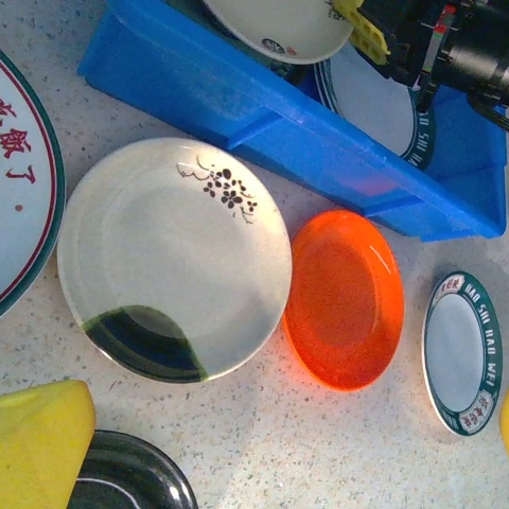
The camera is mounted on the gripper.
Prompt: Tell me whether the orange plate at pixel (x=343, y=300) sits left of the fingers. Return a boolean.
Response: false

Prompt: How far must the end effector move forward until its tips are level with the orange plate?
Response: The orange plate: 23.8 cm.

